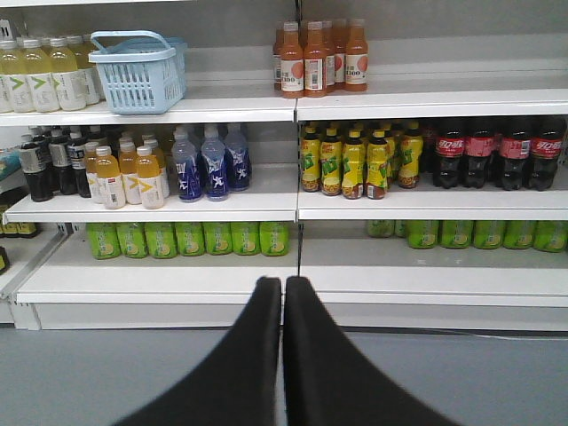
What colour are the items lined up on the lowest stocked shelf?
They are green.

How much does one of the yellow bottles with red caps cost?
Can't tell from the photo.

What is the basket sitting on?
The basket is on the top white shelf, in front of some bottles.

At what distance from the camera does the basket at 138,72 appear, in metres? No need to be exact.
Looks like 1.1m.

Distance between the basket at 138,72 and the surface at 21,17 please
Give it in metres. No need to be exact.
I get 0.6m.

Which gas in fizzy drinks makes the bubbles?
Carbon dioxide.

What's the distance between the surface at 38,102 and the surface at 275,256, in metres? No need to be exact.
Around 0.8m, point to point.

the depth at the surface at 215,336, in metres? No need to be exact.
1.4m from the camera.

